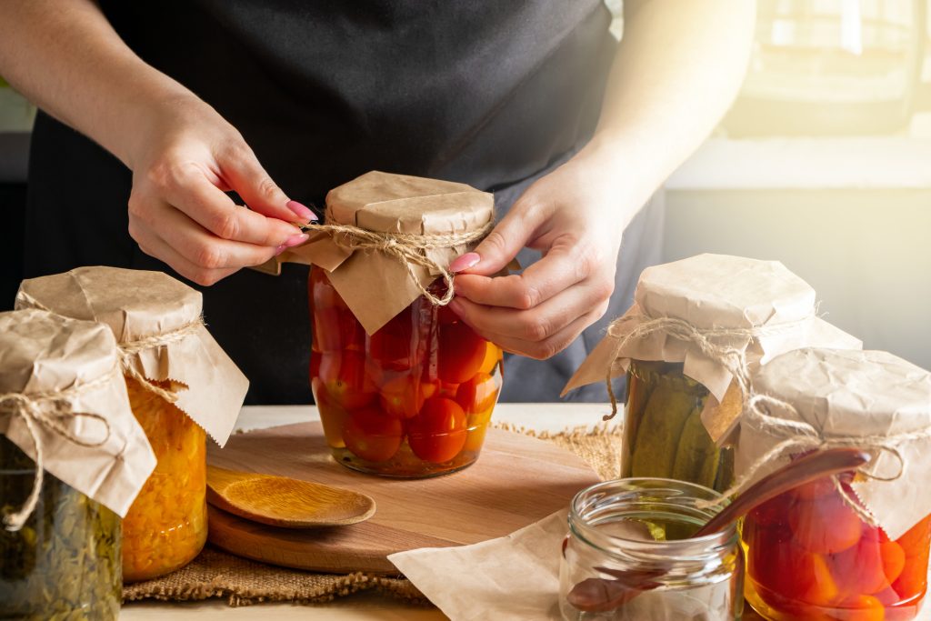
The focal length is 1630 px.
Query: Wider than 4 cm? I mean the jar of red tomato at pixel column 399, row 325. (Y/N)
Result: Y
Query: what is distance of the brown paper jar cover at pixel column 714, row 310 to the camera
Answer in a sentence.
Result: The distance from the camera to the brown paper jar cover at pixel column 714, row 310 comes out to 76.9 cm.
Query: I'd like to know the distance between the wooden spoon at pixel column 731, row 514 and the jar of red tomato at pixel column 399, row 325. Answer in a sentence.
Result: Measured point to point, the wooden spoon at pixel column 731, row 514 and the jar of red tomato at pixel column 399, row 325 are 21.3 cm apart.
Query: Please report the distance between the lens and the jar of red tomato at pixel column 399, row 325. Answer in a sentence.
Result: In this image, the depth of the jar of red tomato at pixel column 399, row 325 is roughly 83.9 cm.
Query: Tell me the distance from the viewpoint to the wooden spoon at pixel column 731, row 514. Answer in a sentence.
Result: The z-distance from the camera to the wooden spoon at pixel column 731, row 514 is 71.0 cm.
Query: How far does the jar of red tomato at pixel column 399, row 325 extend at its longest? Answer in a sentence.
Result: In the real world, the longest dimension of the jar of red tomato at pixel column 399, row 325 is about 15.6 cm.
